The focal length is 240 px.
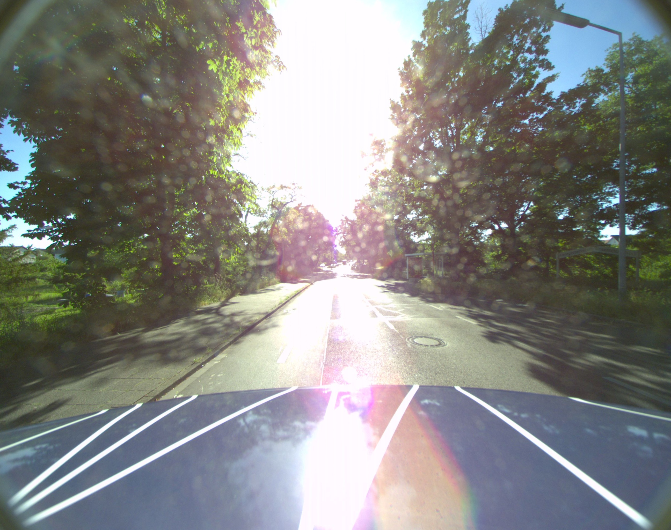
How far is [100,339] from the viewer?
5.12 metres

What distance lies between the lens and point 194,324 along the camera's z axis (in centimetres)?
666

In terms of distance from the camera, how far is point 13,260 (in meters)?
10.1

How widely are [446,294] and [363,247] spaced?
1607 inches

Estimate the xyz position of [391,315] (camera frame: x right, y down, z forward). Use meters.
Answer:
(1.79, 1.57, 7.72)

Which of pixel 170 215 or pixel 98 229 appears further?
pixel 170 215

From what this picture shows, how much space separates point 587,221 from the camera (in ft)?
39.4

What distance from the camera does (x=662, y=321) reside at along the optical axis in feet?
16.6

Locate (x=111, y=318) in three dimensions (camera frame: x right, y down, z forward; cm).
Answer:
(-565, 128, 591)

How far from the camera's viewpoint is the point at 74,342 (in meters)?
4.65

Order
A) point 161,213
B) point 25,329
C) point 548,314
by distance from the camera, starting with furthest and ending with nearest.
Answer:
point 161,213 → point 548,314 → point 25,329

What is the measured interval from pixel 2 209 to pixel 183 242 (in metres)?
7.15

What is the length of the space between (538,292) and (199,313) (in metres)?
13.5

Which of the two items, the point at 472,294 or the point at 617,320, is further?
the point at 472,294

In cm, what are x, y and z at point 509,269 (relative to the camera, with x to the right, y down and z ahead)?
(1502, 12, 2048)

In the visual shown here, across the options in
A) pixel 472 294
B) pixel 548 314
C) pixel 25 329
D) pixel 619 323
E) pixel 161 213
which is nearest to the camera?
pixel 25 329

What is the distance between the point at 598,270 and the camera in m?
20.9

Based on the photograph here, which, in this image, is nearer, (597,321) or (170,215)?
(597,321)

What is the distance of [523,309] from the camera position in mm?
8418

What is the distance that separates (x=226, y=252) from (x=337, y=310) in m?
6.86

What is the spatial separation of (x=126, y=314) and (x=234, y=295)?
5.50 m

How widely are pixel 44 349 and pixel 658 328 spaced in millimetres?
12326

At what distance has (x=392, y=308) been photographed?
8.97 m
